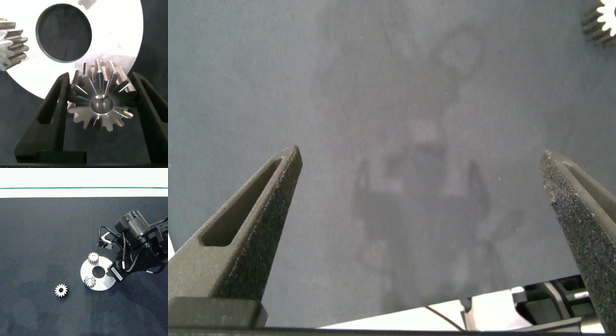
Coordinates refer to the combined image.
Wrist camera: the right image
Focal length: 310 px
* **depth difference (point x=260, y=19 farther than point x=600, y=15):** 4cm
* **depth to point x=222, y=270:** 7cm
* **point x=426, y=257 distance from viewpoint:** 31cm
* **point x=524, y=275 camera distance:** 31cm
